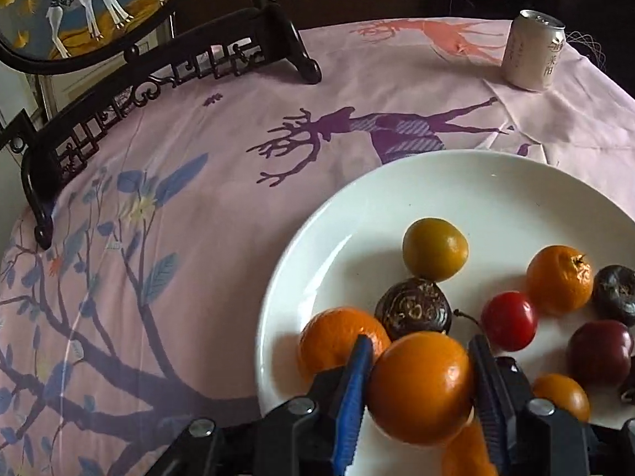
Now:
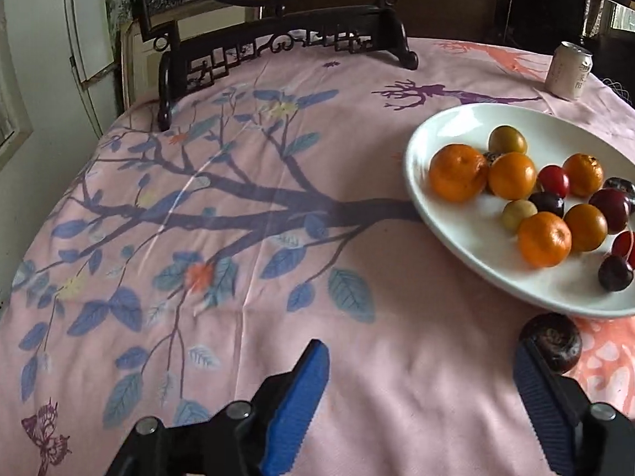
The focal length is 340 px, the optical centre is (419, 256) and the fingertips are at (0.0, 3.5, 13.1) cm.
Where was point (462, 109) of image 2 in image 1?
[363, 181]
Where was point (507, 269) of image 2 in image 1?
out of view
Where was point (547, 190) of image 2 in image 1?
[495, 347]
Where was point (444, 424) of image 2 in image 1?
out of view
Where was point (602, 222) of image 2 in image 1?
[578, 399]
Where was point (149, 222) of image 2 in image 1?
[50, 407]
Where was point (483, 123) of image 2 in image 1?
[397, 203]
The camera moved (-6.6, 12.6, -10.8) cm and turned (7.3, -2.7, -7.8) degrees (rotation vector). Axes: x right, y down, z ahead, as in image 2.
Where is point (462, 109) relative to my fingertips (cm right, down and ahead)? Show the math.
Same point in image 1: (363, 181)
Lens distortion: too large to triangulate
Depth ≈ 31.3 cm
Right of the camera ≈ 4.3 cm
Down from the camera ≈ -14.6 cm
From the fingertips = (right, down, depth) - fingertips = (4.3, -14.6, 31.3) - (0.0, 3.5, 13.1) = (4.3, -18.1, 18.2) cm
Between the fingers? no
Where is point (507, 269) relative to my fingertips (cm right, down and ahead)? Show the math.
Same point in image 1: out of view, so can't triangulate
Depth ≈ 22.6 cm
Right of the camera ≈ 6.0 cm
Down from the camera ≈ 0.9 cm
From the fingertips = (right, down, depth) - fingertips = (6.0, 0.9, 22.6) - (0.0, 3.5, 13.1) = (6.0, -2.6, 9.5) cm
Between the fingers? no
